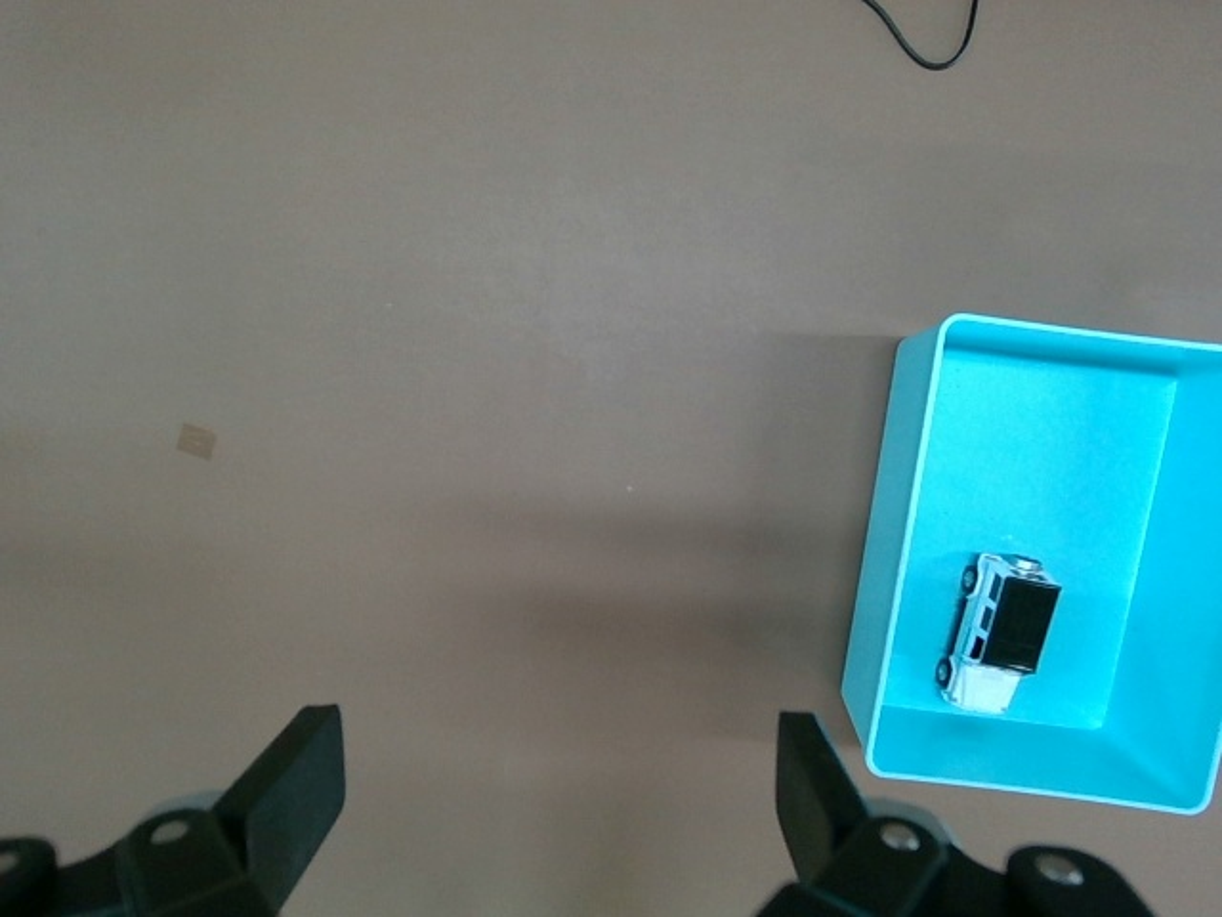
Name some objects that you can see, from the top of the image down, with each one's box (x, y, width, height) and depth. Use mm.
blue plastic bin: [842, 315, 380, 499], 578 mm
white toy car: [936, 554, 126, 160], 544 mm

